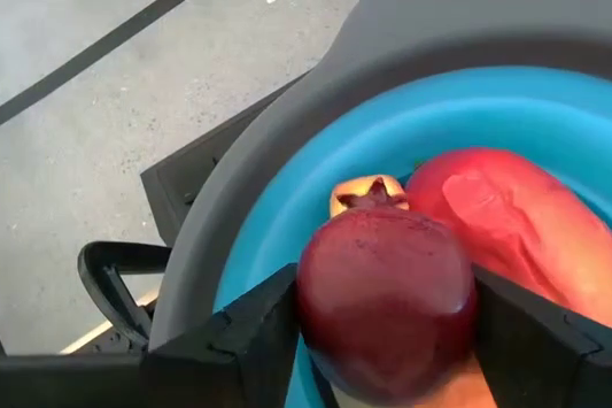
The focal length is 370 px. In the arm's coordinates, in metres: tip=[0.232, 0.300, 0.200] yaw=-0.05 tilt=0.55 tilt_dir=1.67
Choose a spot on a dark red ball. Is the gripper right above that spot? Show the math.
Dark red ball: at (388, 300)
Spot straight below the gripper: (378, 275)
Error right in the image ~ 0.002 m
Error up in the image ~ -0.007 m
Image right, in the arm's axes = (cos(yaw), sin(yaw)) = (cos(-0.05), sin(-0.05)) = (0.999, -0.050)
Image up, in the arm's axes = (-sin(yaw), cos(yaw)) = (0.050, 0.999)
Move = error right * image right + error up * image up = 0.002 * (0.999, -0.050) + (-0.007) * (0.050, 0.999) = (0.002, -0.007) m
Goal = tip + move = (0.232, 0.300) + (0.002, -0.007) = (0.234, 0.293) m
Length of the move = sqrt(0.002**2 + (-0.007)**2) = 0.007 m
Lined up (within 0.02 m)? 0.007 < 0.02, so yes
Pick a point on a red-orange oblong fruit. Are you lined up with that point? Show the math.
Red-orange oblong fruit: at (525, 230)
Spot straight below the gripper: (378, 275)
Error right in the image ~ 0.044 m
Error up in the image ~ 0.012 m
Image right, in the arm's axes = (cos(yaw), sin(yaw)) = (cos(-0.05), sin(-0.05)) = (0.999, -0.050)
Image up, in the arm's axes = (-sin(yaw), cos(yaw)) = (0.050, 0.999)
Move = error right * image right + error up * image up = 0.044 * (0.999, -0.050) + 0.012 * (0.050, 0.999) = (0.045, 0.010) m
Goal = tip + move = (0.232, 0.300) + (0.045, 0.010) = (0.277, 0.310) m
Length of the move = sqrt(0.045**2 + 0.010**2) = 0.046 m
Lined up (within 0.02 m)? 0.046 >= 0.02, so no
